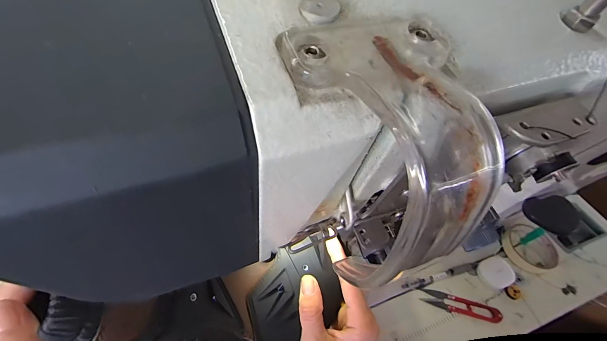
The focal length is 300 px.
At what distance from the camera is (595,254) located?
1.752 ft

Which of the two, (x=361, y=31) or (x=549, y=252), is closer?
(x=361, y=31)

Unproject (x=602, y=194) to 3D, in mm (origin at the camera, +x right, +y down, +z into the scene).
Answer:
(1127, 91, 1115)

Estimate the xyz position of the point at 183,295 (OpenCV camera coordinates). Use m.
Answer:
(-0.089, 0.093, 0.220)

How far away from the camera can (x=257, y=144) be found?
7.3 cm

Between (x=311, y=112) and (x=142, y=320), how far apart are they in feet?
0.64

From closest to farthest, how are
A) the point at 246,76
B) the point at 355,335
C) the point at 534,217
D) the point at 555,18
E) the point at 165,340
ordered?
the point at 246,76 → the point at 555,18 → the point at 165,340 → the point at 355,335 → the point at 534,217

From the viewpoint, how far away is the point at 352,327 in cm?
26.3

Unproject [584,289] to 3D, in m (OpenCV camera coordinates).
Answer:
(0.469, 0.199, 0.494)

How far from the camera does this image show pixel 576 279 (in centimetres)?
50.0

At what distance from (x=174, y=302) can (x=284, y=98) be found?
202 millimetres

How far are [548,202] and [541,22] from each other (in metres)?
0.30

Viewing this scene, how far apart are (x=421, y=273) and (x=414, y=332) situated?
8.8 cm

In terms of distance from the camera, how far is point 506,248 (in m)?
0.52

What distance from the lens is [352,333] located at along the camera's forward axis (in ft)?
0.86

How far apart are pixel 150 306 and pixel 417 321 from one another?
0.39 m

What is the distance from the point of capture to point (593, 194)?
3.738 ft

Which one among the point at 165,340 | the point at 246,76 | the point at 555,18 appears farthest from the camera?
the point at 165,340

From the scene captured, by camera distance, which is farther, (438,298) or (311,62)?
(438,298)

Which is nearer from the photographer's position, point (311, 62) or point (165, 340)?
point (311, 62)

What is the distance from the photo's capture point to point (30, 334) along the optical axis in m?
0.16

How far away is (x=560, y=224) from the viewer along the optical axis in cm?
31.8

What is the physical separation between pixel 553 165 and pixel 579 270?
20.53 inches
